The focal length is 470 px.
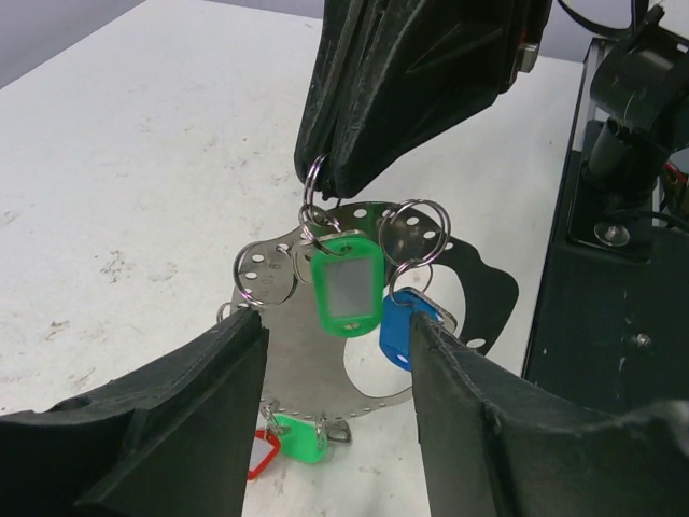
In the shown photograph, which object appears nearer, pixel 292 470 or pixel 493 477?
pixel 493 477

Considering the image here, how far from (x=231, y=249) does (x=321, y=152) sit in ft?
1.004

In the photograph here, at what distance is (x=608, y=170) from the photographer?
0.432 metres

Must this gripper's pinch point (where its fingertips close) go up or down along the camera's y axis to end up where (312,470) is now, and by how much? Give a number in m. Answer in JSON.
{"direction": "down", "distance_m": 0.118}

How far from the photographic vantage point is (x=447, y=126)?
160mm

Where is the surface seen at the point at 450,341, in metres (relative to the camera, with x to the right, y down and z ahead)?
(0.025, 0.020, 0.110)

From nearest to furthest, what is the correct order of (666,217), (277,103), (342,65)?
(342,65), (666,217), (277,103)

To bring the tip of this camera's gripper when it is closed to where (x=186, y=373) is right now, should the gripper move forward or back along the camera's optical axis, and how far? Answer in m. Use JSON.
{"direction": "back", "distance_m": 0.059}

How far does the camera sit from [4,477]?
45mm

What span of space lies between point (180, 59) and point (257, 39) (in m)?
0.117

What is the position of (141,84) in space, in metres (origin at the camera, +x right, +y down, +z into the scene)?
(-0.268, -0.229, 0.616)

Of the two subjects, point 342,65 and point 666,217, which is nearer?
point 342,65

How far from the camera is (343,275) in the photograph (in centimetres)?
14.1

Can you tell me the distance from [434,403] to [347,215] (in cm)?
6.3

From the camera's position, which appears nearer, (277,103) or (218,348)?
(218,348)

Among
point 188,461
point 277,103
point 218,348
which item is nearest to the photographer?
point 188,461

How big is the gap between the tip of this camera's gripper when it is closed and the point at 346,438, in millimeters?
192

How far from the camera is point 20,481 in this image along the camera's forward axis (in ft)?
0.155

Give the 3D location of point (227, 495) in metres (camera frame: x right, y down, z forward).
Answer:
(-0.028, 0.056, 0.110)

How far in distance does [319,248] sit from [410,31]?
0.211ft

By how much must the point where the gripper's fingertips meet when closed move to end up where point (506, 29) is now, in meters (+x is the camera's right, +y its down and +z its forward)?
(0.056, -0.093, 0.001)

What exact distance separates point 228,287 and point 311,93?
287mm

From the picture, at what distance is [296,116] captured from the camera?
555 millimetres

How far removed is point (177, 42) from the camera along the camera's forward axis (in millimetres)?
689

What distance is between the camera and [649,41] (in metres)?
0.352

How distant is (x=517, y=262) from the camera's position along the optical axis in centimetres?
40.8

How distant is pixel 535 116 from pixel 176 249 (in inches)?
16.84
